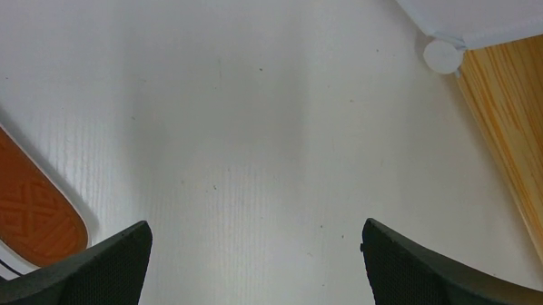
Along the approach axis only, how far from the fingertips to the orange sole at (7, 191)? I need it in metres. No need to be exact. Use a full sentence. The approach depth from the fingertips to the orange sole at (7, 191) is about 0.06 m.
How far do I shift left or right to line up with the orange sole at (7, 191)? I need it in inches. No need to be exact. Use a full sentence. The horizontal offset in the image from the tool tip to the orange sole at (7, 191) is 6 in left.
